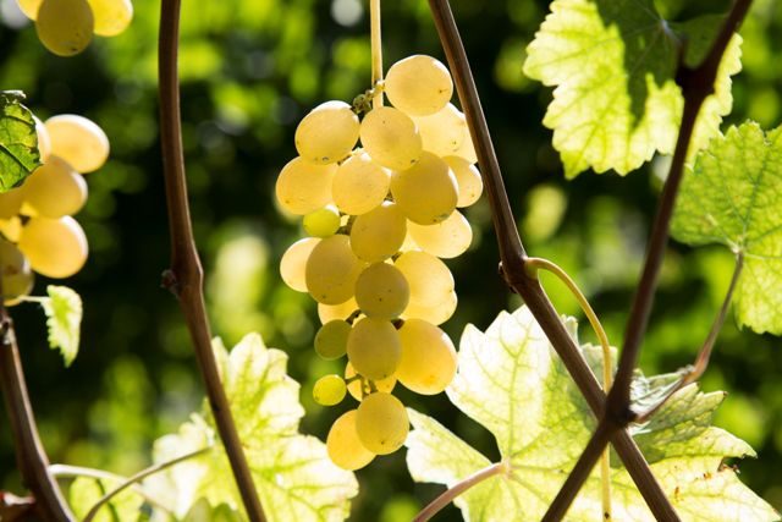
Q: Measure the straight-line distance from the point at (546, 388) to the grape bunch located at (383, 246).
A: 6.7 centimetres
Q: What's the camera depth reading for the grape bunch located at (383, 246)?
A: 40.4 centimetres
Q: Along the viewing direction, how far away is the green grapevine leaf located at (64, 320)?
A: 48.2 centimetres
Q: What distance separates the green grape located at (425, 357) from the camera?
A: 41.1 centimetres
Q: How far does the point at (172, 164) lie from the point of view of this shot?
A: 41.4 centimetres
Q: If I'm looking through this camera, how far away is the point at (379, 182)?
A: 40.5 centimetres
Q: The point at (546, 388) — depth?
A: 44.0 centimetres
